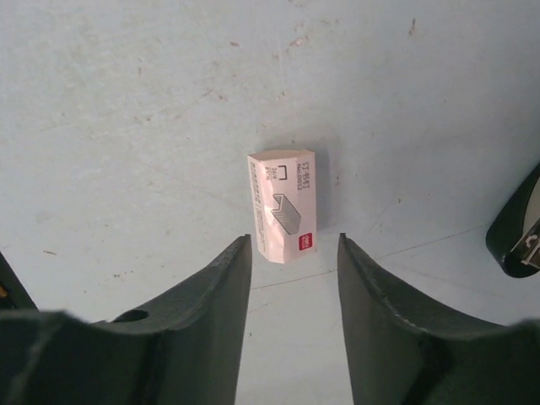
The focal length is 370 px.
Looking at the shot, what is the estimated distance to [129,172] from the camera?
19.6 cm

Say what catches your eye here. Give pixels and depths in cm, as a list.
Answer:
- small closed white box [283, 205]: 17.3 cm

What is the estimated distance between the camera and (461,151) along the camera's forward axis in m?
0.190

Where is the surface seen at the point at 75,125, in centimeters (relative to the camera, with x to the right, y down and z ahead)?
(-9.6, -3.8, 18.7)

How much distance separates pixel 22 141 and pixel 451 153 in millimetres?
222

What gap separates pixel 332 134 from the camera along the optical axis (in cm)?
18.7

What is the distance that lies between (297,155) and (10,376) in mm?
149

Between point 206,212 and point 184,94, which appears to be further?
point 206,212

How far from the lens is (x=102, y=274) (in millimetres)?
221

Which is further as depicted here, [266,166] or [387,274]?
[266,166]

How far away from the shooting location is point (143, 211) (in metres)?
0.205

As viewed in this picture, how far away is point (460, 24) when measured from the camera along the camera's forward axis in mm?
166

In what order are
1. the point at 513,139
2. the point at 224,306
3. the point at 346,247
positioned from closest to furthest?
the point at 224,306 → the point at 346,247 → the point at 513,139

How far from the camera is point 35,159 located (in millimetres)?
194

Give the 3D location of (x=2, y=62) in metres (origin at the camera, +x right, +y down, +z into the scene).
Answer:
(-0.123, -0.065, 0.176)

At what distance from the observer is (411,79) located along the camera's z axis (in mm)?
176

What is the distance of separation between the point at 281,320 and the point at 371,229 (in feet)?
0.273

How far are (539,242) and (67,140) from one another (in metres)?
0.249
